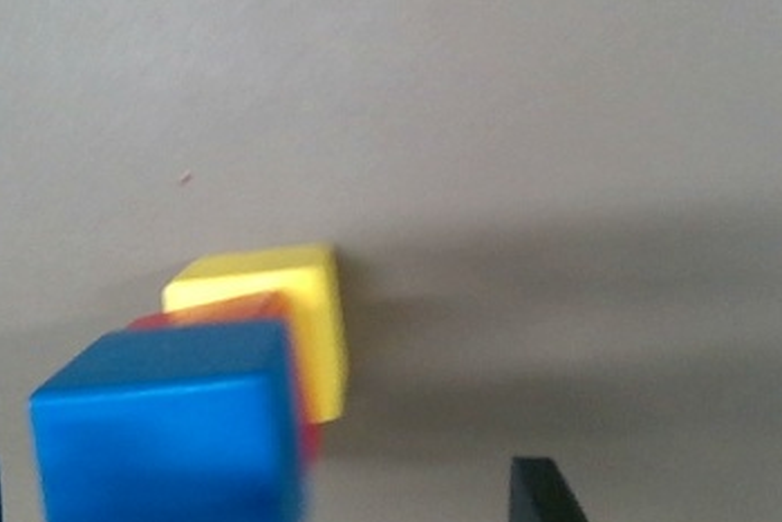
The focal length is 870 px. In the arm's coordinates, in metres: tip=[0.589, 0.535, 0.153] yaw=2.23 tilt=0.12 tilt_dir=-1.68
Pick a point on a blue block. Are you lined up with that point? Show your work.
Blue block: pixel (164, 431)
Spot straight below the gripper: (264, 480)
Offset right in the picture ~ -0.017 m
Offset up in the picture ~ 0.011 m
Picture right, in the arm's axes = (cos(yaw), sin(yaw)) = (cos(2.23), sin(2.23)) = (-0.612, 0.790)
Picture up, in the arm's axes = (-sin(yaw), cos(yaw)) = (-0.790, -0.612)
Move = offset right * picture right + offset up * picture up = -0.017 * (-0.612, 0.790) + 0.011 * (-0.790, -0.612) = (0.002, -0.020) m
Goal = tip + move = (0.589, 0.535) + (0.002, -0.020) = (0.591, 0.515) m
Distance to move = sqrt(0.002**2 + (-0.020)**2) = 0.02010 m
Lined up (within 0.02 m)? 0.02010 >= 0.02, so no
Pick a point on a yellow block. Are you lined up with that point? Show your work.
Yellow block: pixel (294, 272)
Spot straight below the gripper: (264, 480)
Offset right in the picture ~ -0.006 m (as if seen from straight overhead; perspective puts the point's pixel right of the landing spot)
Offset up in the picture ~ 0.022 m
Picture right, in the arm's axes = (cos(yaw), sin(yaw)) = (cos(2.23), sin(2.23)) = (-0.612, 0.790)
Picture up, in the arm's axes = (-sin(yaw), cos(yaw)) = (-0.790, -0.612)
Move = offset right * picture right + offset up * picture up = -0.006 * (-0.612, 0.790) + 0.022 * (-0.790, -0.612) = (-0.014, -0.018) m
Goal = tip + move = (0.589, 0.535) + (-0.014, -0.018) = (0.575, 0.517) m
Distance to move = sqrt((-0.014)**2 + (-0.018)**2) = 0.023 m
Lined up (within 0.02 m)? 0.023 >= 0.02, so no
